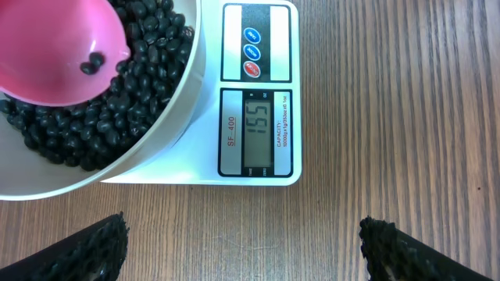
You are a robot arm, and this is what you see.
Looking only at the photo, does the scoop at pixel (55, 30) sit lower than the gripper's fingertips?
No.
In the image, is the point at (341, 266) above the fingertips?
No.
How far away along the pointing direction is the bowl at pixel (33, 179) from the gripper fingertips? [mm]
45 mm.
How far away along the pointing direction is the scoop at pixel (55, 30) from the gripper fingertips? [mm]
97 mm.
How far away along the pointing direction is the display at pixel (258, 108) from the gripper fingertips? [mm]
116 mm.
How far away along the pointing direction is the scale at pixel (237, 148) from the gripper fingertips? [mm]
98 mm.
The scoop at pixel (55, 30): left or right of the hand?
Left.
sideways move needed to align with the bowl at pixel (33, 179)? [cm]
11.9 cm left.
